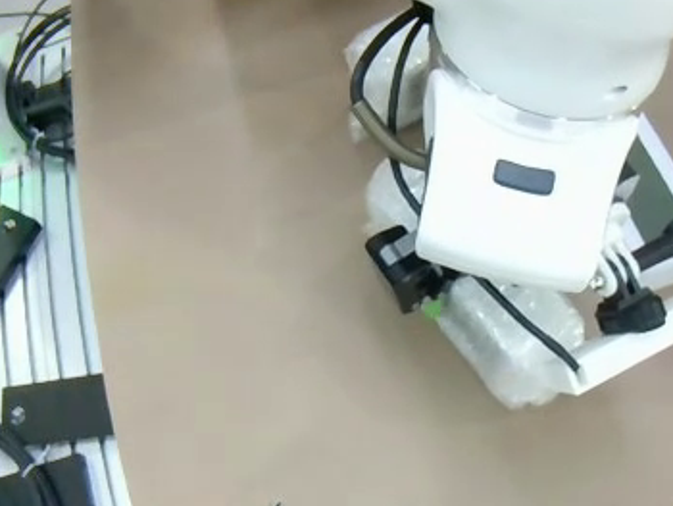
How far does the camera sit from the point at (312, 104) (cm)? 56.5 centimetres, roughly.
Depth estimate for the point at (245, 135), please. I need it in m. The point at (245, 135) sits about 0.556 metres away.
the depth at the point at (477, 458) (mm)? The depth is 420 millimetres.
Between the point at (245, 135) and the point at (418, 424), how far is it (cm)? Roughly 26.8 centimetres.
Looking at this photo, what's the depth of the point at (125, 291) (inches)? It's roughly 19.7 inches from the lens.
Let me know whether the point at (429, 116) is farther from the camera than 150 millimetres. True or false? true
